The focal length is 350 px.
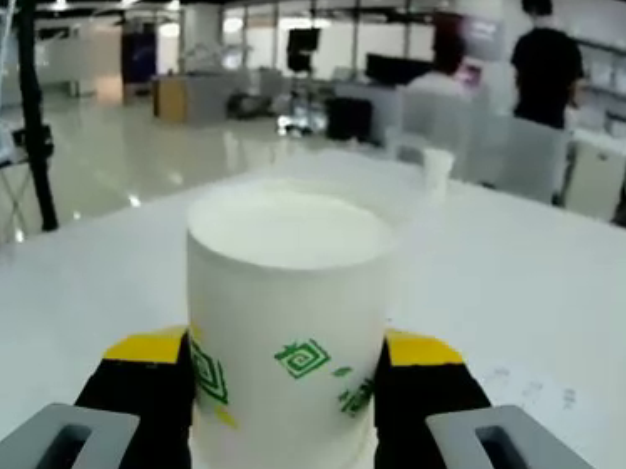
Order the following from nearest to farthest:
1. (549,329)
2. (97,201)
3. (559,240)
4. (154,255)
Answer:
(549,329), (154,255), (559,240), (97,201)

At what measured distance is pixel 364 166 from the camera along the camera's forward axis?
2.996ft

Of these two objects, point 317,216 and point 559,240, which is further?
point 559,240

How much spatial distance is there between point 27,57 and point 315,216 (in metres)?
0.674

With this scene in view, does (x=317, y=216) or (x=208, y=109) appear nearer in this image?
(x=317, y=216)

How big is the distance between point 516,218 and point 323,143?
404.8 centimetres

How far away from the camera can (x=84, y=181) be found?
2846mm

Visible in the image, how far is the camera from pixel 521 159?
93.1 centimetres

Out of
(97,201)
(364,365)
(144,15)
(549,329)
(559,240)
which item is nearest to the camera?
(364,365)

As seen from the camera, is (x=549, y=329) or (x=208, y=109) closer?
(x=549, y=329)

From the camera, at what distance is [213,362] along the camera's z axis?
0.082 m

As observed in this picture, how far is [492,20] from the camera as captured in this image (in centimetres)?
222.6

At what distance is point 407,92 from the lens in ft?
6.190

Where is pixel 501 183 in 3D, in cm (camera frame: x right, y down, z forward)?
(59.1, -13.6, 99.1)

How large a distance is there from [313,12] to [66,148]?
454.3cm

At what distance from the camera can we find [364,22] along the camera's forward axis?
5.088 m

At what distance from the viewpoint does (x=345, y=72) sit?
17.715ft

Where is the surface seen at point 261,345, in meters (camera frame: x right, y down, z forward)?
(-0.011, 0.025, 0.075)

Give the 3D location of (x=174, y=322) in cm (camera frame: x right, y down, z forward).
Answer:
(-14.4, 9.9, 35.3)

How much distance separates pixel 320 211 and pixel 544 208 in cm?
83.1

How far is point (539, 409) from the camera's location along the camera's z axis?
0.258m

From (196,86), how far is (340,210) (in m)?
5.355

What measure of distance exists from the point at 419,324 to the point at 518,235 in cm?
34.5
